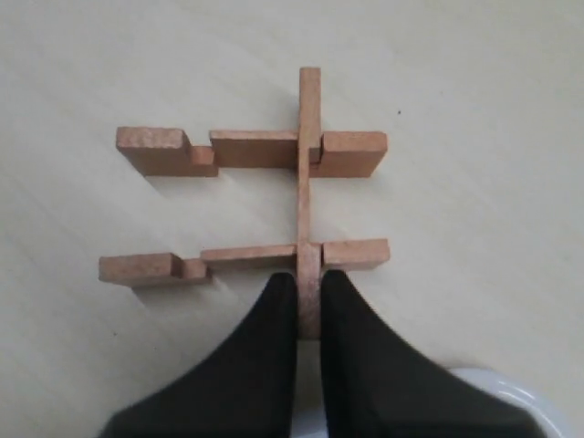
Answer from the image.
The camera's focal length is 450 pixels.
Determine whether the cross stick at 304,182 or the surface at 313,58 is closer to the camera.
cross stick at 304,182
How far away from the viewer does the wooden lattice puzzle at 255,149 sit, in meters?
0.130
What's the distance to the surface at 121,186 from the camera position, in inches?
5.7
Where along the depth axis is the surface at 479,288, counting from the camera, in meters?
0.141
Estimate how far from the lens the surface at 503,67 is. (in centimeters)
16.3
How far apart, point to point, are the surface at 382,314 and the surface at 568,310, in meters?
0.058
